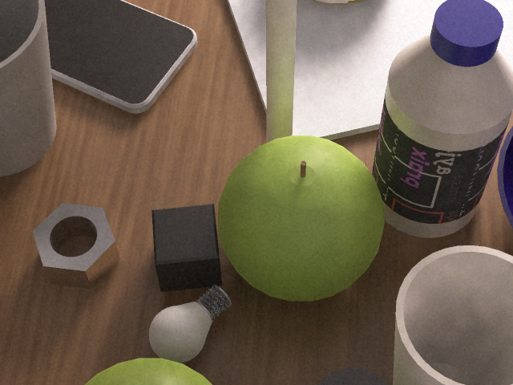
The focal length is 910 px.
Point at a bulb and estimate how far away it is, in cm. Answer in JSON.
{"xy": [186, 326], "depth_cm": 44.1}
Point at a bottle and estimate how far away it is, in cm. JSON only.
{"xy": [443, 120], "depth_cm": 41.5}
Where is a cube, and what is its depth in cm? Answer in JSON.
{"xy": [186, 247], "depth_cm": 45.8}
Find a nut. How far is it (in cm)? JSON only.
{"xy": [70, 228], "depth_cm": 49.1}
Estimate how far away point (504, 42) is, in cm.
56.5
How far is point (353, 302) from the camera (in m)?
0.476
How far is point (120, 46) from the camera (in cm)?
56.3
